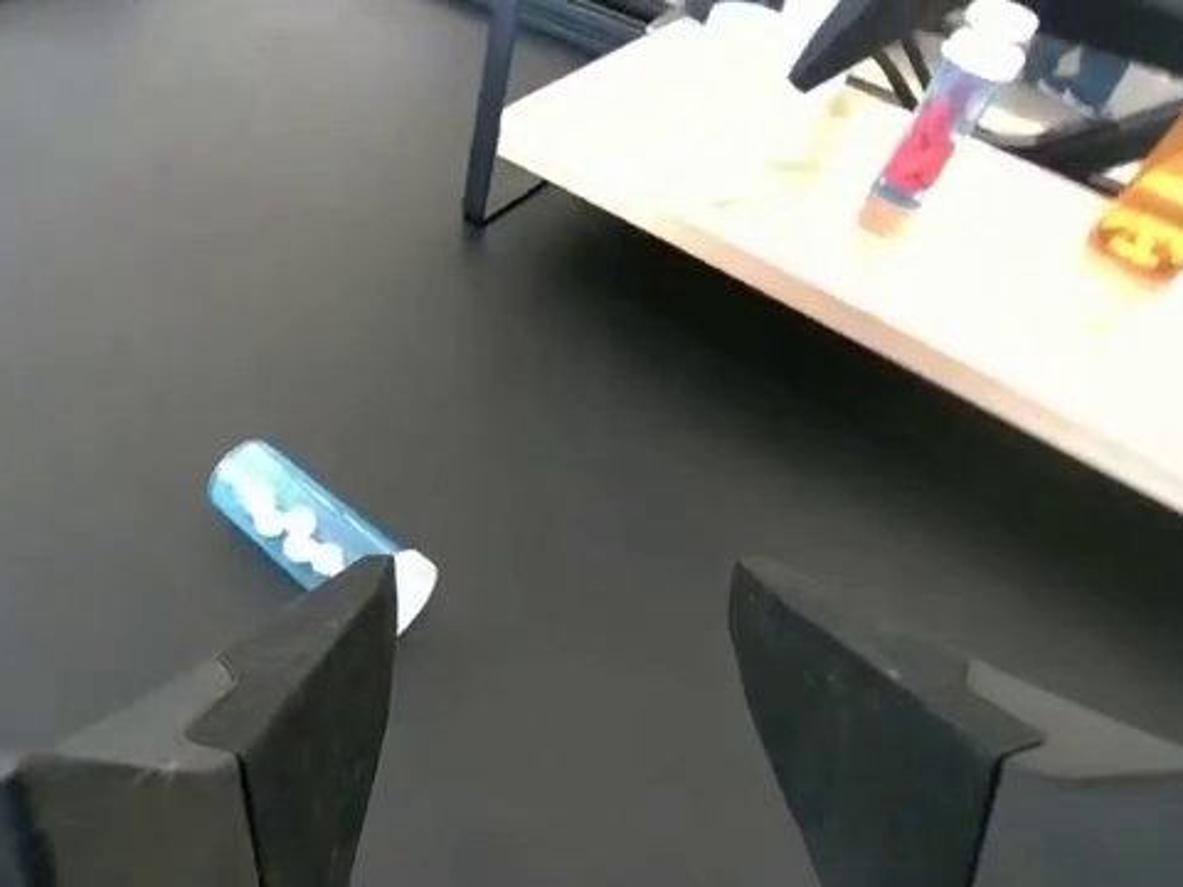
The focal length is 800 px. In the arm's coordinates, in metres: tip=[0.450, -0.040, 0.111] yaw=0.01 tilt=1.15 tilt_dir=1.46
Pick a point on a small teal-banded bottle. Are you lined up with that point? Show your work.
Small teal-banded bottle: at (309, 530)
Spot straight below the gripper: (429, 843)
Gap right in the image ~ -0.038 m
Gap up in the image ~ 0.065 m
Image right, in the arm's axes = (cos(yaw), sin(yaw)) = (cos(0.01), sin(0.01)) = (1.000, 0.010)
Image up, in the arm's axes = (-sin(yaw), cos(yaw)) = (-0.010, 1.000)
Move = gap right * image right + gap up * image up = -0.038 * (1.000, 0.010) + 0.065 * (-0.010, 1.000) = (-0.039, 0.065) m
Goal = tip + move = (0.450, -0.040) + (-0.039, 0.065) = (0.411, 0.025) m
Distance to move = sqrt((-0.039)**2 + 0.065**2) = 0.076 m
Lined up (within 0.02 m)? 0.076 >= 0.02, so no
